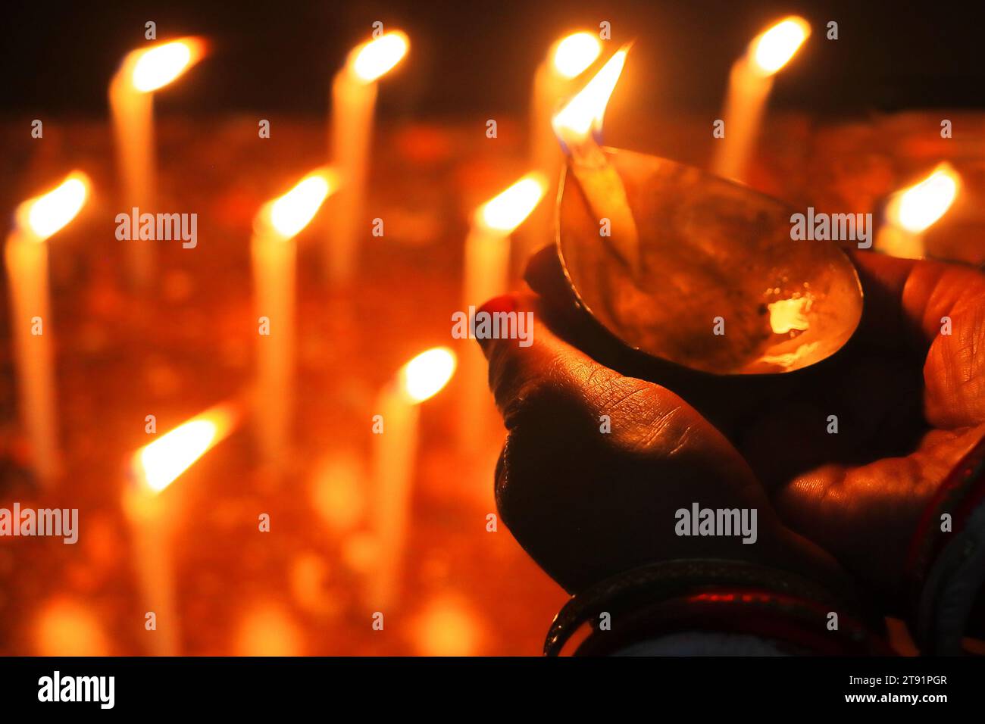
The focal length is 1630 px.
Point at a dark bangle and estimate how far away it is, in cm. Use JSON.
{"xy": [715, 610], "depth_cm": 36.0}
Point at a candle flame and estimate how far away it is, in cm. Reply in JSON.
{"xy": [181, 447], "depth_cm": 52.2}
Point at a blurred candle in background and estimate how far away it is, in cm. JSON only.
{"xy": [279, 304], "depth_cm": 59.9}
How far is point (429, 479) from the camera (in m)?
0.608
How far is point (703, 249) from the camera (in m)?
0.436
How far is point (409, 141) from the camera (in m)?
0.811
